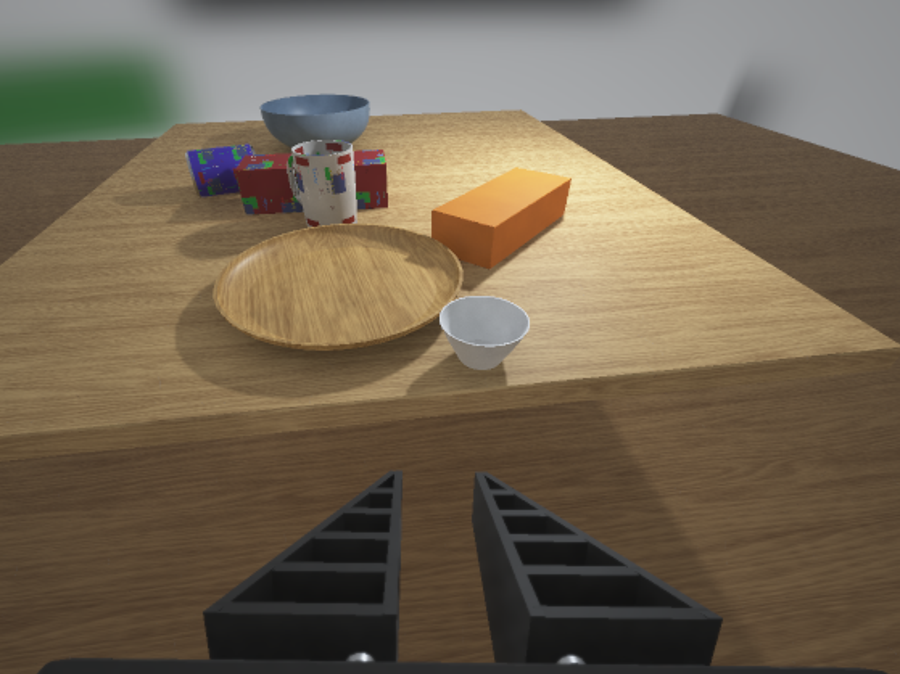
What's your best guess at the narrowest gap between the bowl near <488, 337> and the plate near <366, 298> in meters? 0.016 metres
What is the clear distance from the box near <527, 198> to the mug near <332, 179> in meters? 0.141 metres
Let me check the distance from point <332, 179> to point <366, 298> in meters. 0.217 metres
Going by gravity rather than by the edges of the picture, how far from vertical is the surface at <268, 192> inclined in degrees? 0 deg
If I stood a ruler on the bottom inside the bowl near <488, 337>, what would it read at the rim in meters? 0.039 metres
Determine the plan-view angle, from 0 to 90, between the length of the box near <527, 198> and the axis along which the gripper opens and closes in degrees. 52 deg
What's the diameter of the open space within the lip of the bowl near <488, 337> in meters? 0.079 metres
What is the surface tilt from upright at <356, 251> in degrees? 87 deg
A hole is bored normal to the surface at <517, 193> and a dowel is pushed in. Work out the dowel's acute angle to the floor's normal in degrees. 0 deg
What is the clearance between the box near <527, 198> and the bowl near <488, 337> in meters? 0.137 metres
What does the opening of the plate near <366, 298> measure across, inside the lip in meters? 0.271 metres
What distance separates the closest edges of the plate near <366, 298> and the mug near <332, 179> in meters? 0.037 metres
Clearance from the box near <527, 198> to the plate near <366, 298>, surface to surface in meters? 0.014 metres
